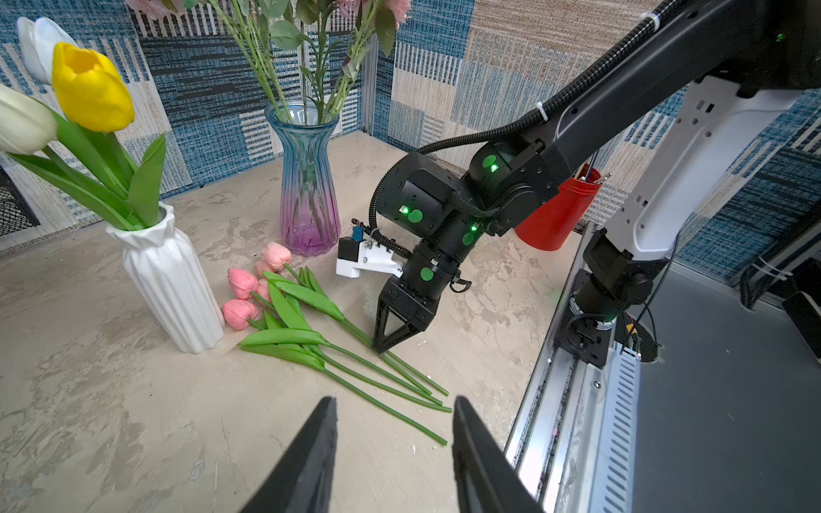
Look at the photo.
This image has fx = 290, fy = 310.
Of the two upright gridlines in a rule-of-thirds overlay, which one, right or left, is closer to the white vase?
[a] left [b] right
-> a
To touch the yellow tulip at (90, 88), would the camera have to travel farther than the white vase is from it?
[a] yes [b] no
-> b
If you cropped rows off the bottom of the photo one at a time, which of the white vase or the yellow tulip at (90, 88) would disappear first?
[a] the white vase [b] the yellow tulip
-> a
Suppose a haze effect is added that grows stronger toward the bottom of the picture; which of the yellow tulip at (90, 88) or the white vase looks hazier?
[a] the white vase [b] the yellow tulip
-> a
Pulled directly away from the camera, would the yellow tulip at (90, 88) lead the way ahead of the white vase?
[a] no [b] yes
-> a
